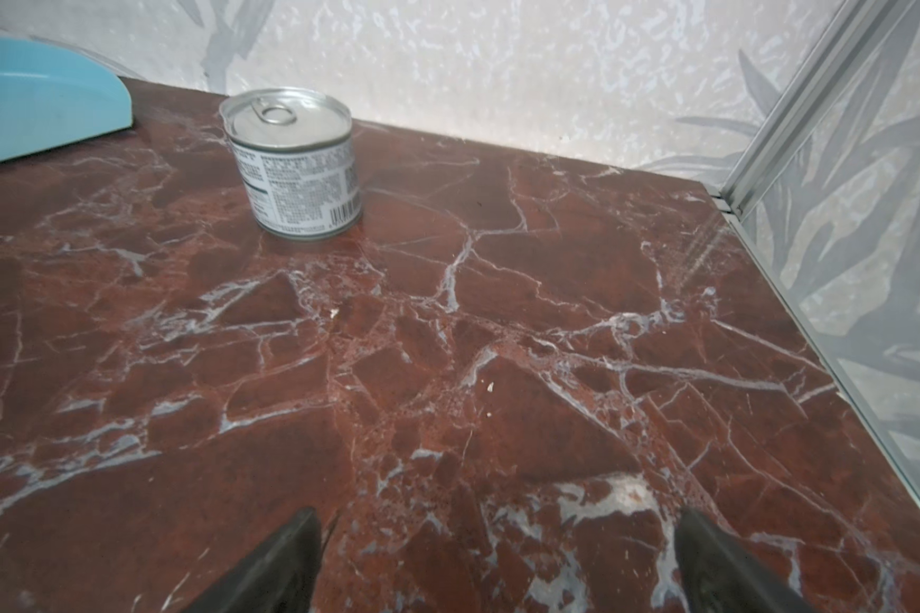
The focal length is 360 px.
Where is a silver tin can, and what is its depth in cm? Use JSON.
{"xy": [296, 169], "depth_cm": 21.3}
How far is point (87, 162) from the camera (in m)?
0.256
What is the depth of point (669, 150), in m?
0.427
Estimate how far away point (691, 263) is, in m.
0.310
